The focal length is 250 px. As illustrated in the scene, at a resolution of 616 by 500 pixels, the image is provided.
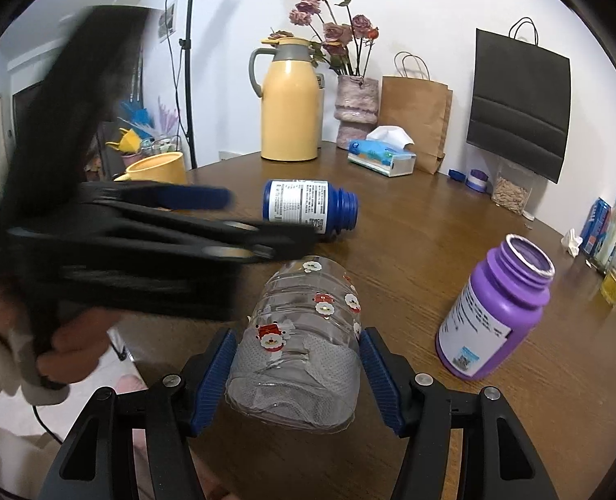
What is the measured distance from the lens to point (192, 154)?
87.8 centimetres

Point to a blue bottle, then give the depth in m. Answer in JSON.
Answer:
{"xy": [310, 205], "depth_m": 0.223}

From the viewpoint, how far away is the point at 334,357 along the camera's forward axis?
9.1 centimetres

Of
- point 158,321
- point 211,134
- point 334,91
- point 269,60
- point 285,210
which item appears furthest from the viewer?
point 211,134

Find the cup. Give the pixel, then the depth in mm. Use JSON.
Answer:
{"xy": [301, 339], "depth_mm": 94}

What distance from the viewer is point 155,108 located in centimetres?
171.9

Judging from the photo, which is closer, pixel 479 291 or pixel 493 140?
pixel 479 291

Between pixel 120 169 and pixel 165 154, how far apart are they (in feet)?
8.279

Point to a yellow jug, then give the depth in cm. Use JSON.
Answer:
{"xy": [289, 99], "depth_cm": 47.2}

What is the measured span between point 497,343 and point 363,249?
0.586 ft

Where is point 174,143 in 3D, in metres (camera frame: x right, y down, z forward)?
(-0.959, -0.791, 1.524)

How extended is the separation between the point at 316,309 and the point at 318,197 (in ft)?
0.450

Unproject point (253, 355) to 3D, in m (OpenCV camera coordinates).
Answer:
(-0.021, 0.041, 0.090)

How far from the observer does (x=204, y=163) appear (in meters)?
1.495

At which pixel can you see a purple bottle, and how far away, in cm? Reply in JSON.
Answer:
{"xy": [493, 311], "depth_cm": 11.2}

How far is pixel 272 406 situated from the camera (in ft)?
0.249

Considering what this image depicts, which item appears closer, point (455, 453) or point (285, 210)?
point (455, 453)

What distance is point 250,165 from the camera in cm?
52.5

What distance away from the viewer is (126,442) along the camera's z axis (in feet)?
0.145

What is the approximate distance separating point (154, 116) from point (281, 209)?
2406 mm

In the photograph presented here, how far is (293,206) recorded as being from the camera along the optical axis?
223 millimetres
